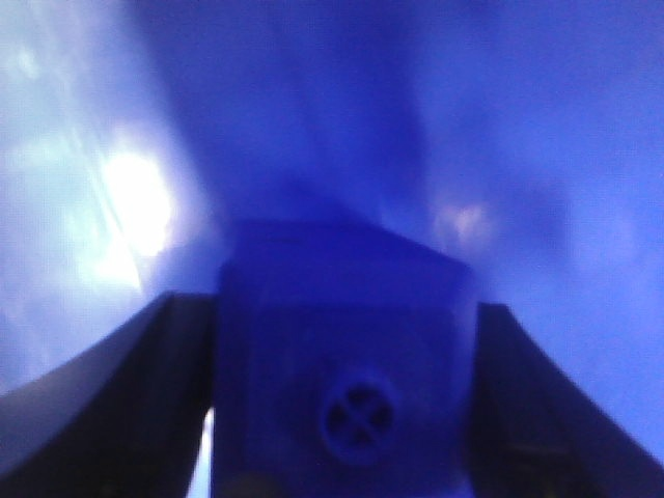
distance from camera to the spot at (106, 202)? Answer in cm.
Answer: It's about 14.2 centimeters away.
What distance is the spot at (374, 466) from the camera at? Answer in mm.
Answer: Roughly 81 millimeters from the viewpoint.
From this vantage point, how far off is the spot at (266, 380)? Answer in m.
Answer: Close to 0.080 meters.
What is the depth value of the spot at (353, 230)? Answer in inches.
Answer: Depth: 5.9 inches.
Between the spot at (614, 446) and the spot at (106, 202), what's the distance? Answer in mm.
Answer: It's about 128 millimeters.
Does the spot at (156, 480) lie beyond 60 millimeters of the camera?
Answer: yes
